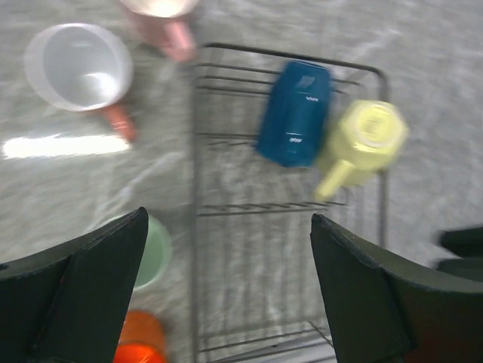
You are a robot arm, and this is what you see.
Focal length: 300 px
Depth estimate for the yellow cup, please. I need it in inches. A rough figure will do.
About 12 inches.

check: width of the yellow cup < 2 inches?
Nope.

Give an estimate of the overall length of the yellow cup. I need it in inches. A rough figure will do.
About 5 inches.

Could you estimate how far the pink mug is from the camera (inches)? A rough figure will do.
About 12 inches.

